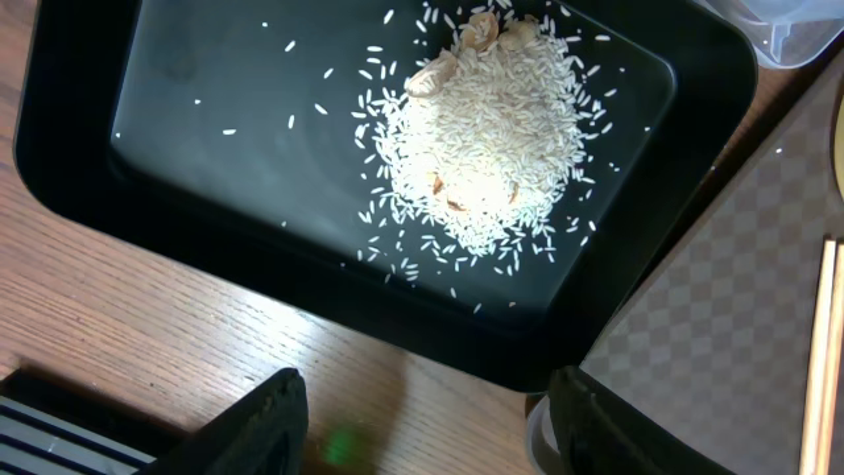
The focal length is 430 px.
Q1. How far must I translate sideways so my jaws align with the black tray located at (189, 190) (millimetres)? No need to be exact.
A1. I'd say 122 mm left.

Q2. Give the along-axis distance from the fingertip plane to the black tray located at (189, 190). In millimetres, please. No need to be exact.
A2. About 138 mm along the axis.

